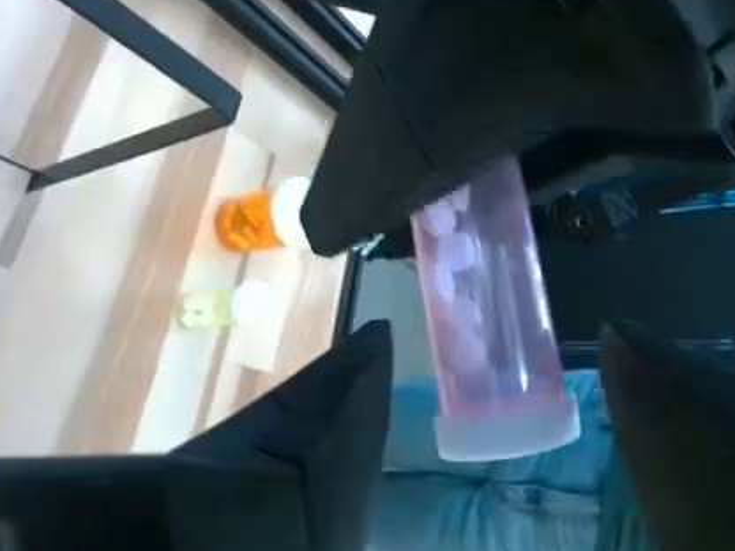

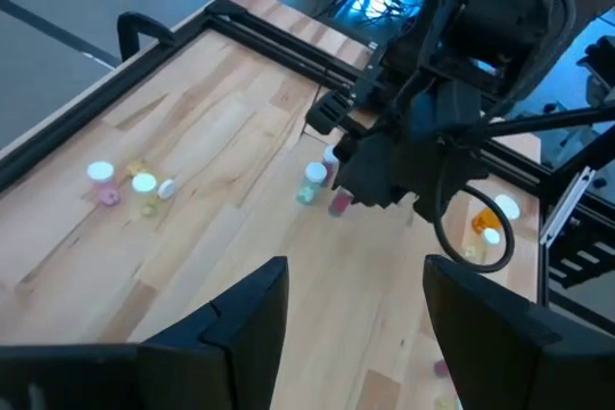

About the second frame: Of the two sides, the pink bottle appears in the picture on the left.
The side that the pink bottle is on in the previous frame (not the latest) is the right.
